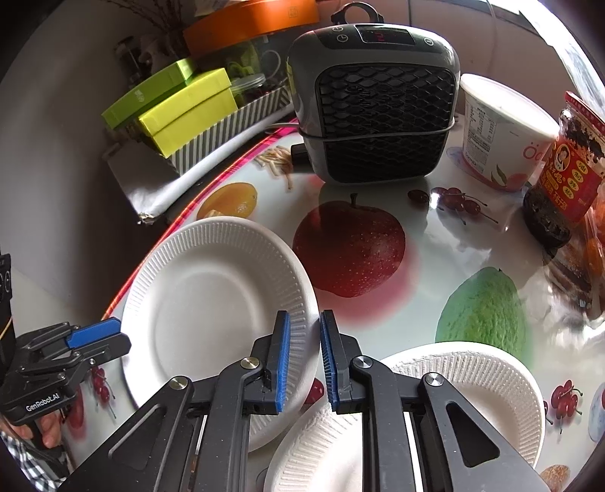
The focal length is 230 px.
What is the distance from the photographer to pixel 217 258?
0.168 meters

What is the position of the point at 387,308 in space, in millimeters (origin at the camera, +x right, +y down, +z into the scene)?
(54, 33, 138)

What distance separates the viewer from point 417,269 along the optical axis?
0.480 feet

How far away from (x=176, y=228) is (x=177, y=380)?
0.198 meters

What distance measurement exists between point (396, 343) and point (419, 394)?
65mm

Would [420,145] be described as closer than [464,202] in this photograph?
Yes

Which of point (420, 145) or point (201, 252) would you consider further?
point (201, 252)

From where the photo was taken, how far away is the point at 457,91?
102 mm

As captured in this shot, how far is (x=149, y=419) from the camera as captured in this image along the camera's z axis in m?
0.046

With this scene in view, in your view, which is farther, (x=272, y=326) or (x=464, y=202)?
(x=464, y=202)

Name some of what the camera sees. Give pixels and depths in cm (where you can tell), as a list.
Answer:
- chili sauce jar (563, 174)
- table (423, 273): 14.4 cm
- white tub (498, 132)
- grey fan heater (374, 101): 11.4 cm

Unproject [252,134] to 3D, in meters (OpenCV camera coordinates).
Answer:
(-0.080, -0.197, 0.333)

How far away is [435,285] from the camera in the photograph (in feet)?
0.450

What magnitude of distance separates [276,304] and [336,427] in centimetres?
8.0

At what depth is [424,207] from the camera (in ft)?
0.561

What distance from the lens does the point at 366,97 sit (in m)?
0.111

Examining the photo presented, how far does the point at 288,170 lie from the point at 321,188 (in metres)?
0.046

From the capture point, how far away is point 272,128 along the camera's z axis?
291 millimetres
